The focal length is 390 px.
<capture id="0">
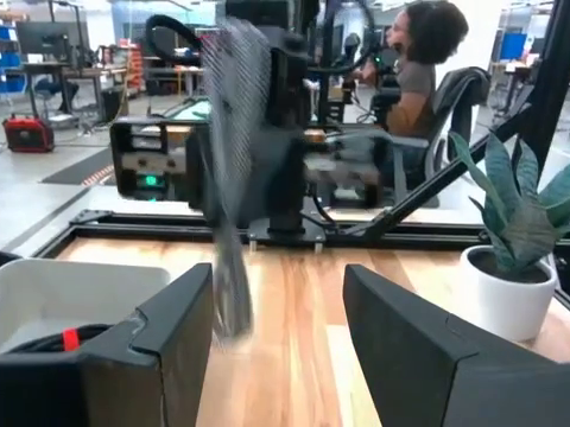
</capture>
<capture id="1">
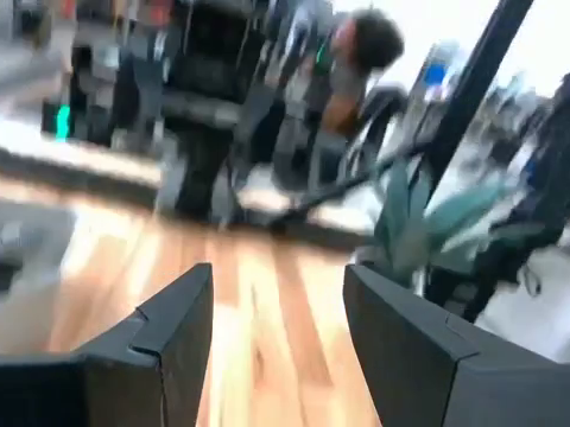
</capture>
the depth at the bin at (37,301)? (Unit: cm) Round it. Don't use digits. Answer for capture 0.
forty-two centimetres
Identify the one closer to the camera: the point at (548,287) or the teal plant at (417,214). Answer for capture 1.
the teal plant at (417,214)
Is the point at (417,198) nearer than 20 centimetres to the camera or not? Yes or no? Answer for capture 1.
no
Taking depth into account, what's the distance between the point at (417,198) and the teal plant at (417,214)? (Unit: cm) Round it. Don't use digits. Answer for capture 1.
three centimetres
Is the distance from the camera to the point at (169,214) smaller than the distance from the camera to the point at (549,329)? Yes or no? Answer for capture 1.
yes
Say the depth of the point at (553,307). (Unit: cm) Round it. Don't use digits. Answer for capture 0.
fifty-three centimetres
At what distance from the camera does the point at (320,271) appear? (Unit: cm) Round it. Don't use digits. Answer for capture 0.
fifty-eight centimetres
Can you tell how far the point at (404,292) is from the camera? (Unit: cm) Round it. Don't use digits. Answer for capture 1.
nine centimetres
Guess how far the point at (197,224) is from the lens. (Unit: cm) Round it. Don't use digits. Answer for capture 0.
sixty-eight centimetres
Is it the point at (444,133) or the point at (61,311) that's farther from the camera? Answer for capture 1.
the point at (444,133)
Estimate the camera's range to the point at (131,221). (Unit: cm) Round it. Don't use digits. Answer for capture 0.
sixty-nine centimetres
